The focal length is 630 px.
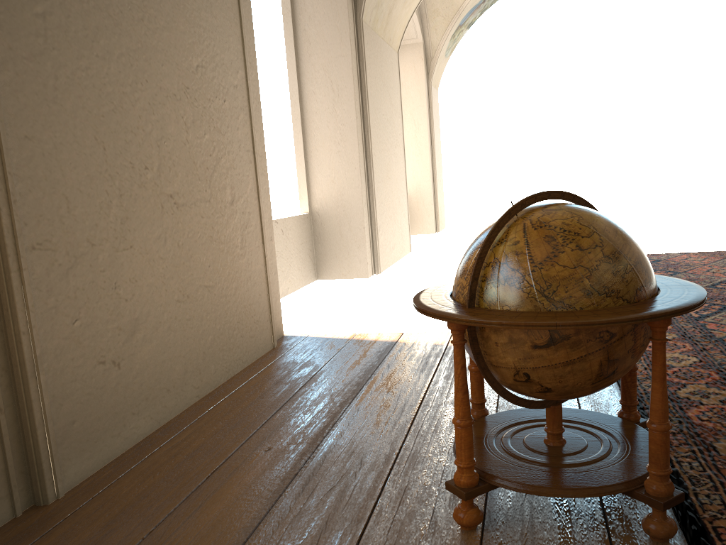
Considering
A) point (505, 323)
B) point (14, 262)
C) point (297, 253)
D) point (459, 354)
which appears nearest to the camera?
point (505, 323)

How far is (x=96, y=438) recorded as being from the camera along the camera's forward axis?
12.1 feet

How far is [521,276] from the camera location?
101 inches

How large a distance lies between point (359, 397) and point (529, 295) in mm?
2326

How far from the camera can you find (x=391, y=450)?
3647 millimetres

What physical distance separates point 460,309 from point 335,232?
7.91m

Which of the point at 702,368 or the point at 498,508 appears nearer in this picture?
the point at 498,508

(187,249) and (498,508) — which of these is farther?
(187,249)

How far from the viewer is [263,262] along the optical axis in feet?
20.0

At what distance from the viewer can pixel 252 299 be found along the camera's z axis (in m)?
5.84

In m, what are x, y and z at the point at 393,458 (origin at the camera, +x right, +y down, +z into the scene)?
(0.17, 0.98, 3.54)

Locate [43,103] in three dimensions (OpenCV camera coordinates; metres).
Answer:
(-1.71, -0.97, 3.37)

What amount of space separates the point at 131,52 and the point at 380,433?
9.72 feet

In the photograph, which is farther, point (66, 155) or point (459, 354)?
point (66, 155)

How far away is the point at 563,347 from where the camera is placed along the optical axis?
2518mm

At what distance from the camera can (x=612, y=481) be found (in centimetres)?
261

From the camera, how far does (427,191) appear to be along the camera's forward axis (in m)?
17.8

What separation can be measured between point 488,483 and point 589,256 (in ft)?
3.51

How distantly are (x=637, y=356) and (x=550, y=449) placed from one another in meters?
0.62

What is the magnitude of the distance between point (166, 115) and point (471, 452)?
326cm

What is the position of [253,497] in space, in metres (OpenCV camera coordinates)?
(-0.56, 1.09, 3.22)

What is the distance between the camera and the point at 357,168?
33.4 ft

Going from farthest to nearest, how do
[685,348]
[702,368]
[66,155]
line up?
[685,348] > [702,368] > [66,155]
